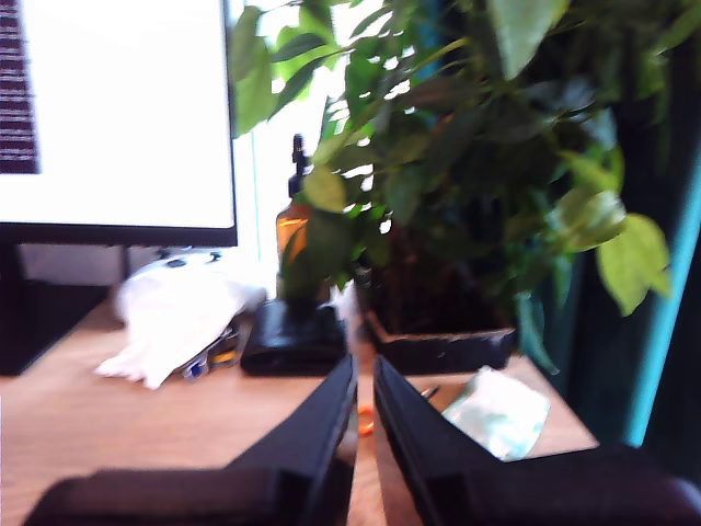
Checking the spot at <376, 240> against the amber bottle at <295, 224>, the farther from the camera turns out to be the amber bottle at <295, 224>.
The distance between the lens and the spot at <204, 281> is 47.0 cm.
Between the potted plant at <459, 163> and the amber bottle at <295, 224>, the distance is 18.6 cm.
